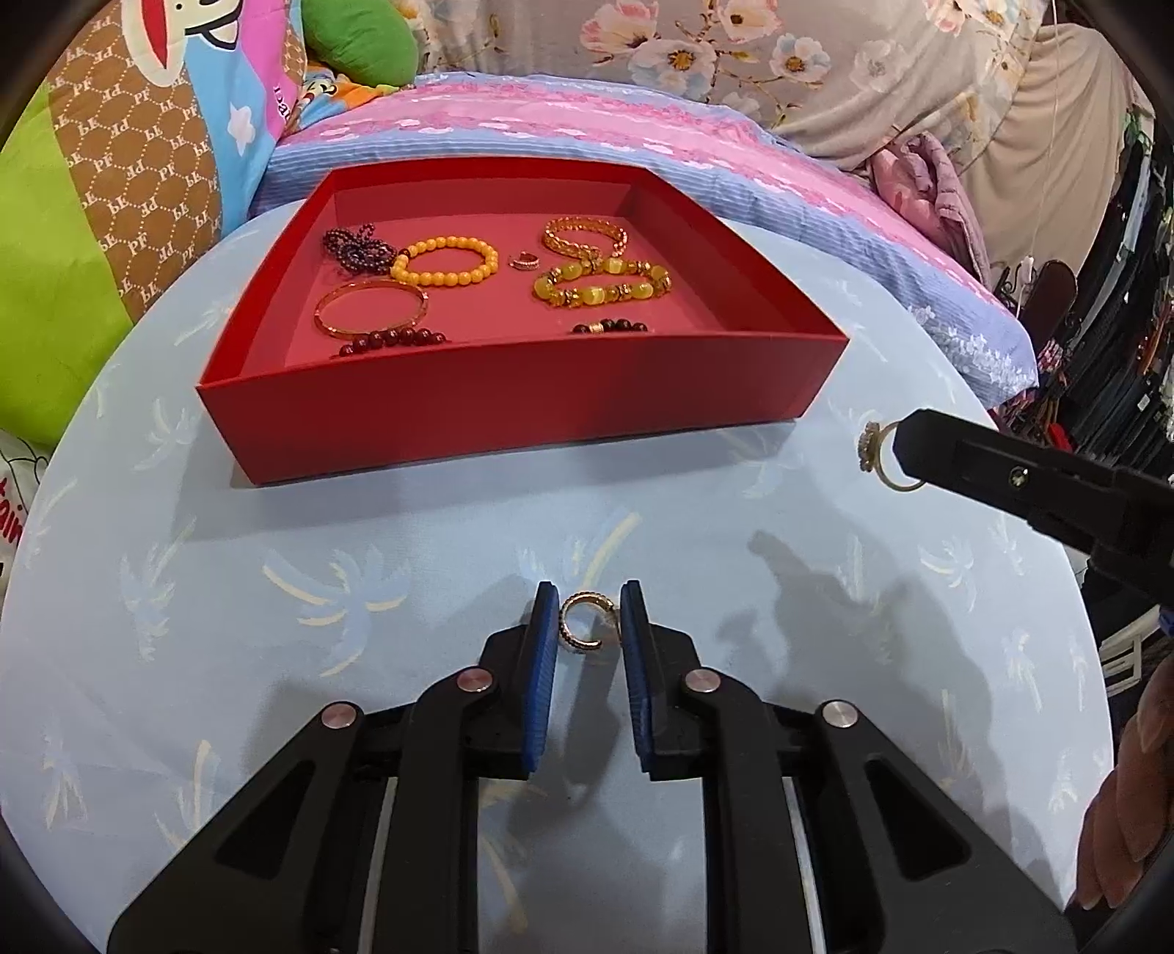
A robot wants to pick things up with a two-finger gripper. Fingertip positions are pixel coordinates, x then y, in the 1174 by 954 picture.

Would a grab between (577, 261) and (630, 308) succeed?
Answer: Yes

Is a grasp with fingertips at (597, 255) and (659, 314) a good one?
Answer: No

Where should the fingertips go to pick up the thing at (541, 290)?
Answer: [[526, 287], [676, 294]]

